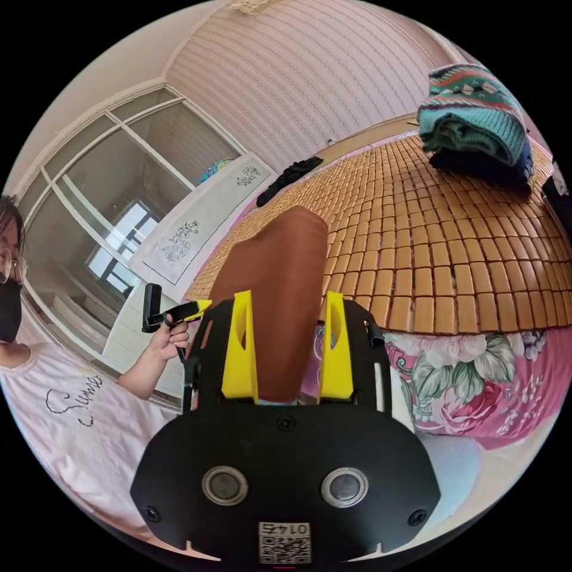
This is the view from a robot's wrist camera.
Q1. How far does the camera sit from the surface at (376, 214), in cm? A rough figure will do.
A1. 29 cm

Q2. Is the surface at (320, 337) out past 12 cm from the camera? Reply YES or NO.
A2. YES

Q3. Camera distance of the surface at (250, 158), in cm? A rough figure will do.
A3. 165 cm

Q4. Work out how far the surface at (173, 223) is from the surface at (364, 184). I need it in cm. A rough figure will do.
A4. 147 cm

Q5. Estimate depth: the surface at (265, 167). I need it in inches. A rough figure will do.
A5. 69 in

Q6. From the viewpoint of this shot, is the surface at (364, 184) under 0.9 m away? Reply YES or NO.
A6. YES

